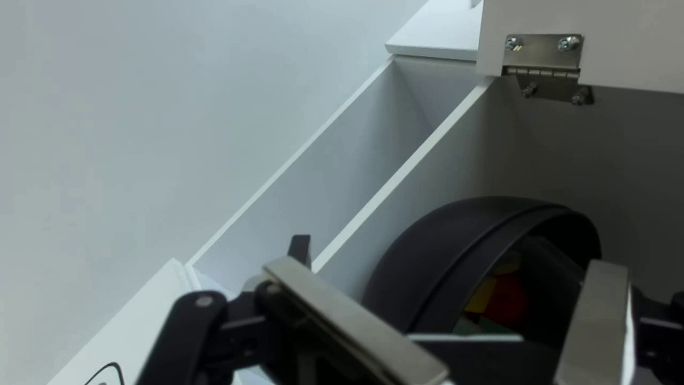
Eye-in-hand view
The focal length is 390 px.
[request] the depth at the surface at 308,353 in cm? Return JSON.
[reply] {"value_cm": 9.3}
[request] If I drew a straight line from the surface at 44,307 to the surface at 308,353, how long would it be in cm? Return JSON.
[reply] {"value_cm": 34.5}
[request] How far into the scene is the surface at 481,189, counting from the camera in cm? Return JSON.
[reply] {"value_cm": 28.1}
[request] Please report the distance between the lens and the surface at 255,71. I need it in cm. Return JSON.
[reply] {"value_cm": 35.2}
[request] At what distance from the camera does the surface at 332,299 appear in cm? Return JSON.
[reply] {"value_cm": 9.7}
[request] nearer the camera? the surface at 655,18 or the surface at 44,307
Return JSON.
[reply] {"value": "surface at 655,18"}
